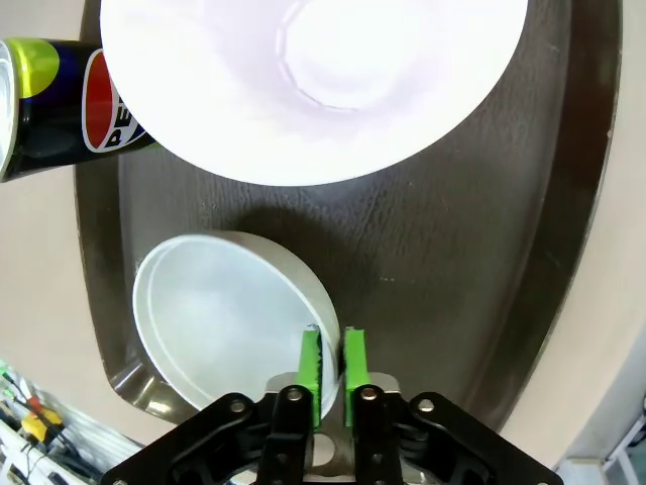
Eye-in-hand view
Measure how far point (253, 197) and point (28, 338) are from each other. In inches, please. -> Best guess: 13.4 in.
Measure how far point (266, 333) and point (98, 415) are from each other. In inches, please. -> Best guess: 11.6 in.
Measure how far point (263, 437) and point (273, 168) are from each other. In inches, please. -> Best guess: 3.1 in.
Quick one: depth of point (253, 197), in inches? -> The depth is 7.8 in.
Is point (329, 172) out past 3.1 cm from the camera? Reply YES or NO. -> YES.
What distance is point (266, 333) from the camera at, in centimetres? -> Estimated at 18.9 cm.
